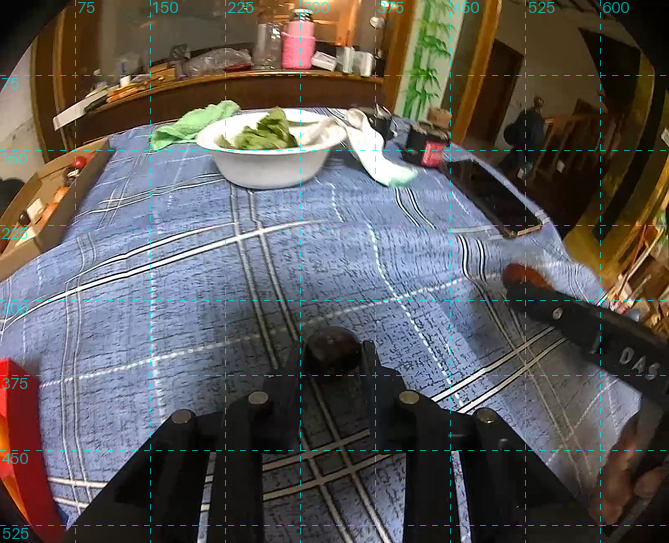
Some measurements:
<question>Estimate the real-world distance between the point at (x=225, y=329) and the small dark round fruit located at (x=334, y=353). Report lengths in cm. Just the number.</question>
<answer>6.6</answer>
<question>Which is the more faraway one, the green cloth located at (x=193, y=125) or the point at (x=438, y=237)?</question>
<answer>green cloth located at (x=193, y=125)</answer>
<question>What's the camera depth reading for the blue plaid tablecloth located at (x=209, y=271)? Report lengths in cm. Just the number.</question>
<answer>15.9</answer>
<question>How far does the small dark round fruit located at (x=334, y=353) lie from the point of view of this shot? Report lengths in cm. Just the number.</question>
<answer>11.4</answer>
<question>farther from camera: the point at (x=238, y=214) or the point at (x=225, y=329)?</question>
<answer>point at (x=238, y=214)</answer>
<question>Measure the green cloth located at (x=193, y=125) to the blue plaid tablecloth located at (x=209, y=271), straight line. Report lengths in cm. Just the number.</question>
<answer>32.2</answer>
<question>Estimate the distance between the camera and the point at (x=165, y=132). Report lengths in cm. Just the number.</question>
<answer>28.5</answer>
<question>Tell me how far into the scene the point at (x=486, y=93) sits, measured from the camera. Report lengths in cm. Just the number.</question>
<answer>267.9</answer>
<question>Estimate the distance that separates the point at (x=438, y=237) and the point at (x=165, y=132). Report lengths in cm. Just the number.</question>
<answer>40.9</answer>
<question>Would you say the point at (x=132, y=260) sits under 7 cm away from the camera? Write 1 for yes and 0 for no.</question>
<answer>0</answer>
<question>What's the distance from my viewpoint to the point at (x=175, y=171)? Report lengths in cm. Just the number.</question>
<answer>25.2</answer>
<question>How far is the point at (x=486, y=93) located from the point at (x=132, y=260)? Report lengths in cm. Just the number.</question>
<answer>463.9</answer>
